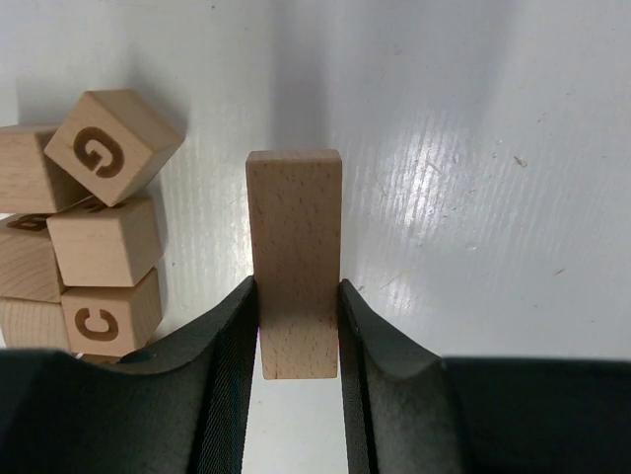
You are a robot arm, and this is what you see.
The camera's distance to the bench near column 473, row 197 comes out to 6.5 inches.
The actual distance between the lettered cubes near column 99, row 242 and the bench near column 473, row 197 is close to 6.1 inches.
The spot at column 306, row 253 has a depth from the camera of 4.9 inches.
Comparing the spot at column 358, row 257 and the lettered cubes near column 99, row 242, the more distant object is the spot at column 358, row 257.
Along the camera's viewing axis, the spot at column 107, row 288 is 6.5 inches out.
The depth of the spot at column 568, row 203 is 6.5 inches.
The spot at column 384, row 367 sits 2.5 inches from the camera.
